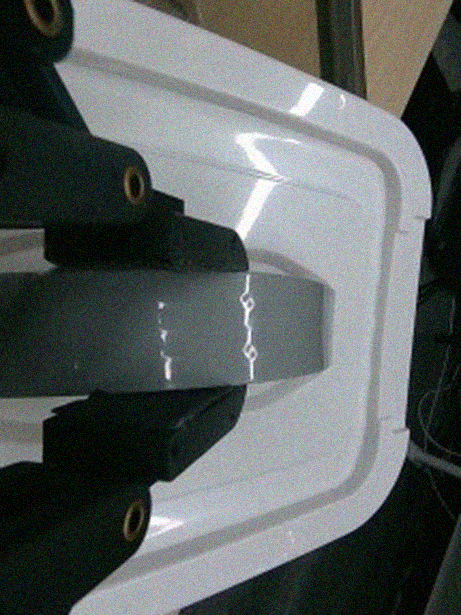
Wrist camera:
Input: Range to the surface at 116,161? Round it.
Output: The camera sees the surface at 116,161 at a depth of 6 cm.
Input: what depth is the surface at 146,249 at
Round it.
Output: The surface at 146,249 lies at roughly 7 cm from the camera.
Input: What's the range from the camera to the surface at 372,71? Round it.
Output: The distance between the lens and the surface at 372,71 is 46 cm.
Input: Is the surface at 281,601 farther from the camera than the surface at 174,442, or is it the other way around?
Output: Between the surface at 174,442 and the surface at 281,601, the one that lies farther from the camera is the surface at 281,601.
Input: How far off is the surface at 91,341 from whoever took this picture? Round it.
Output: By my estimate, the surface at 91,341 is 9 cm from the camera.
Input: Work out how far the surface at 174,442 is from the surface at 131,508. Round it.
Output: distance from the surface at 174,442 to the surface at 131,508 is roughly 1 cm
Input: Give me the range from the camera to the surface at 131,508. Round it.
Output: The camera is separated from the surface at 131,508 by 7 cm.
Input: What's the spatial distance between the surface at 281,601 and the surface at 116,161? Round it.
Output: The surface at 281,601 and the surface at 116,161 are 177 cm apart.
